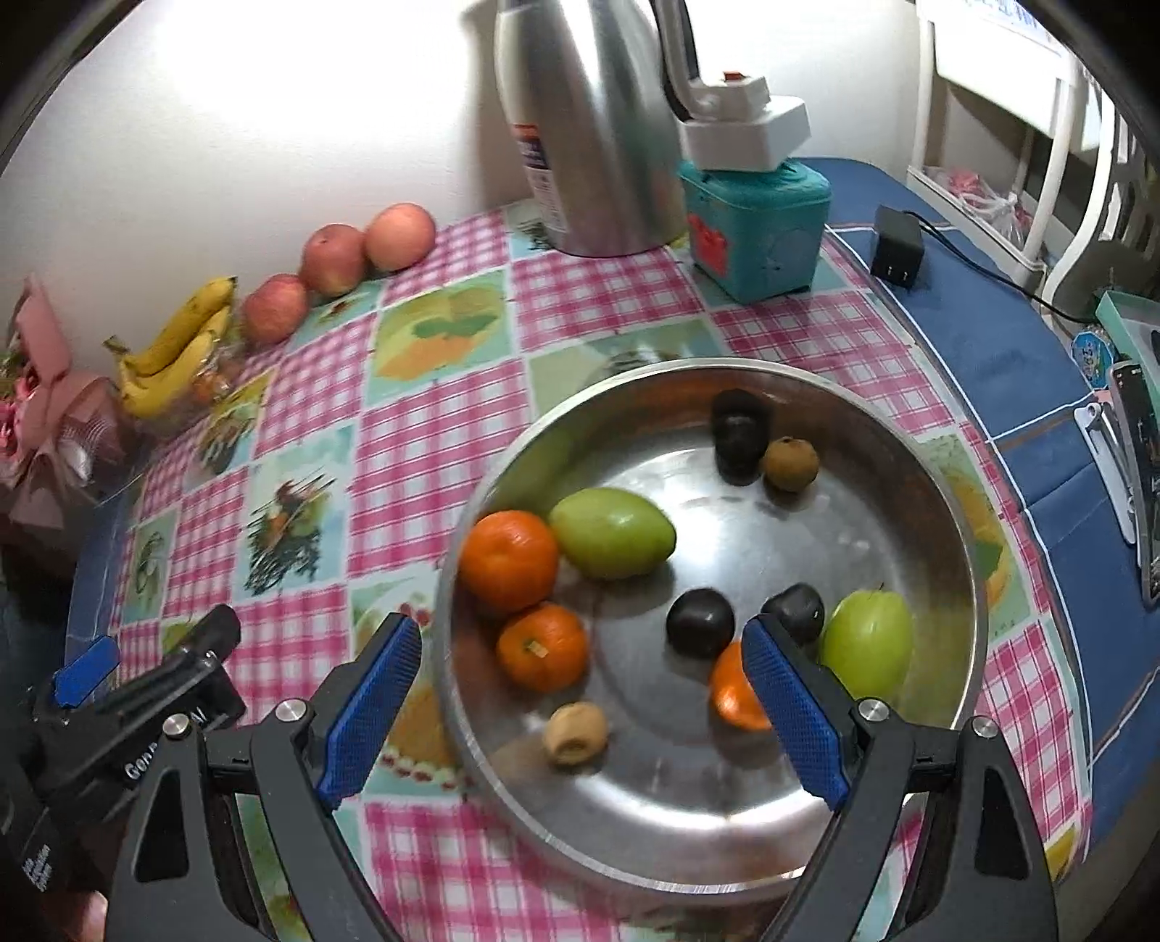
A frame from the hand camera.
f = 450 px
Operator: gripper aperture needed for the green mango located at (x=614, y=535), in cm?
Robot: 4.1cm
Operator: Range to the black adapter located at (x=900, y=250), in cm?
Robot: 21.7cm
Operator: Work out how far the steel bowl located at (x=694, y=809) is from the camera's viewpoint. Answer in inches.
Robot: 5.7in
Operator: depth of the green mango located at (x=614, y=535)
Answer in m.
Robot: 0.169m
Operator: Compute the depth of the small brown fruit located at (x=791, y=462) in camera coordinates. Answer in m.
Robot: 0.181m
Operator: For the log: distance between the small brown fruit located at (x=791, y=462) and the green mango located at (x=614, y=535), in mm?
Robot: 87mm
